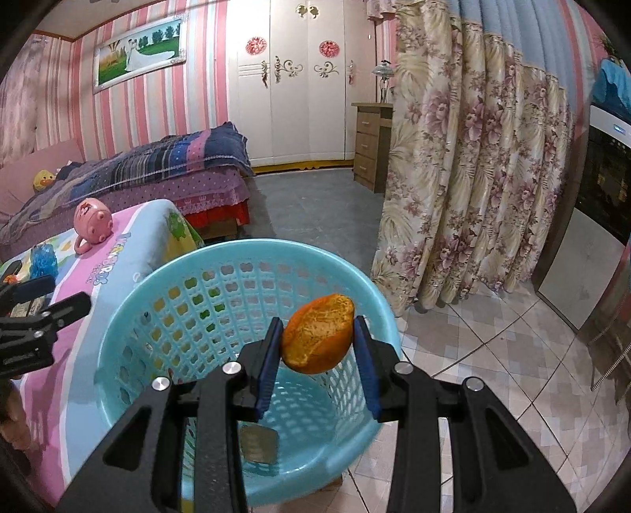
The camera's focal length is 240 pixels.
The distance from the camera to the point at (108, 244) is 29.7 centimeters.
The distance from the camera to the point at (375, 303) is 18.5 centimeters.
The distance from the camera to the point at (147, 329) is 19.8 centimeters.
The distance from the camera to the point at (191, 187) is 97.9 centimeters.
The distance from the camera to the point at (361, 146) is 192.5 centimeters.
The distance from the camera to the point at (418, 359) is 67.6 centimeters.
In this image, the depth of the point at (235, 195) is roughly 103.2 centimeters.
